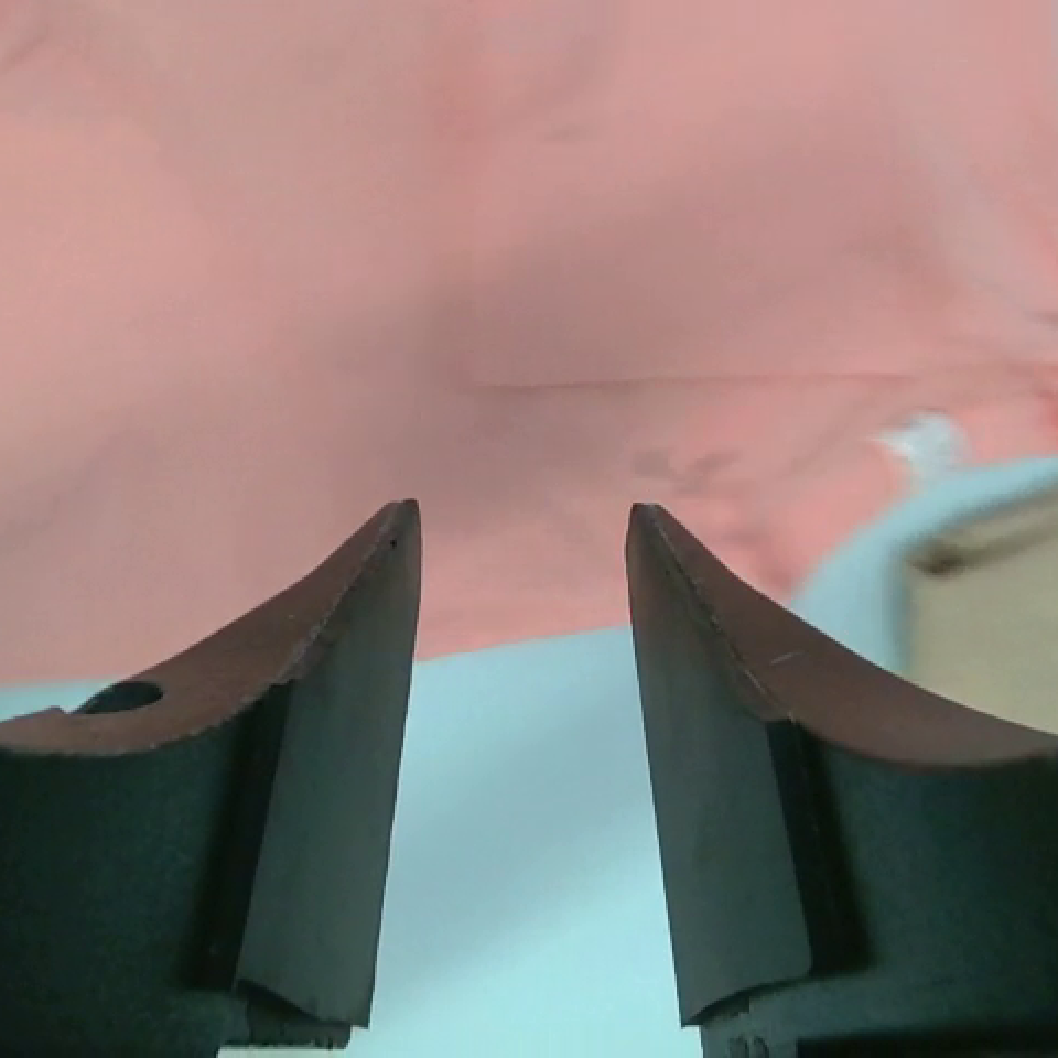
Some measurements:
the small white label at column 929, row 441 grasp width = 1.0 in
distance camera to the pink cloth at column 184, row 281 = 10.3 in
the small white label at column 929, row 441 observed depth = 13.1 in
